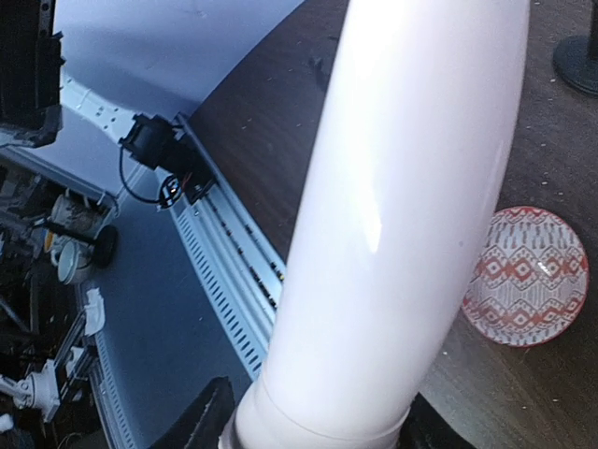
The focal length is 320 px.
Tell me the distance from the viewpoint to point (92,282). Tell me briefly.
Roughly 27.0 inches.

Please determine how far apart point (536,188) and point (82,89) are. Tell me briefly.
approx 26.4 inches

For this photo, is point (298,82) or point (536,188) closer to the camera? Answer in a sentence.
Point (536,188) is closer.

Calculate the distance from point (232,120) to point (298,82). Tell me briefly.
About 5.9 inches.

